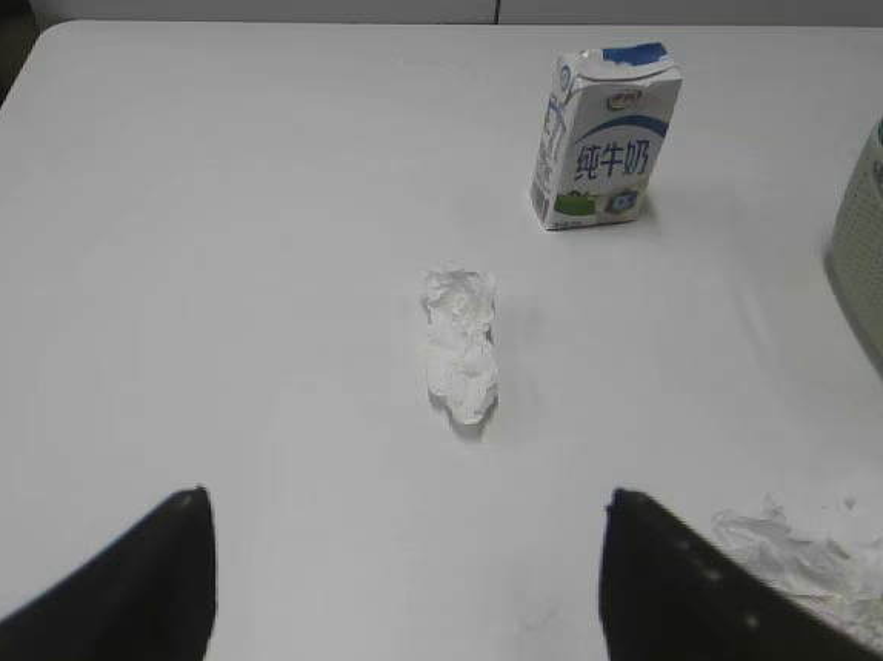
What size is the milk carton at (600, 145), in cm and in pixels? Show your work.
Real span ≈ 10.8 cm
Opposite edges: (581, 226), (625, 48)
Apparent span = √((625 - 581)² + (226 - 48)²) = 183 px
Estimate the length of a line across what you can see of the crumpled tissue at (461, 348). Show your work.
Real span ≈ 3.7 cm
Opposite edges: (425, 350), (493, 347)
Apparent span = √((493 - 425)² + (350 - 347)²) = 68 px
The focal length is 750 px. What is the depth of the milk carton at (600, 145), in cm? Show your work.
Depth = focal length · real span / apparent span = 750 · 10.8 / 183 = 44.3 cm
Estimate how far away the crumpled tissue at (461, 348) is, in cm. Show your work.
Depth = focal length · real span / apparent span = 750 · 3.7 / 68 = 40.8 cm
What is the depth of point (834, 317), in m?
0.44
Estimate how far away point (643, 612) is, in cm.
10.2
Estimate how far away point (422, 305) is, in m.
0.45
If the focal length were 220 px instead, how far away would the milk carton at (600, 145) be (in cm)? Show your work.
Depth = focal length · real span / apparent span = 220 · 10.8 / 183 = 13.0 cm
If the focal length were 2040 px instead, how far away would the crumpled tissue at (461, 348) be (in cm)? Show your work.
Depth = focal length · real span / apparent span = 2040 · 3.7 / 68 = 111.0 cm
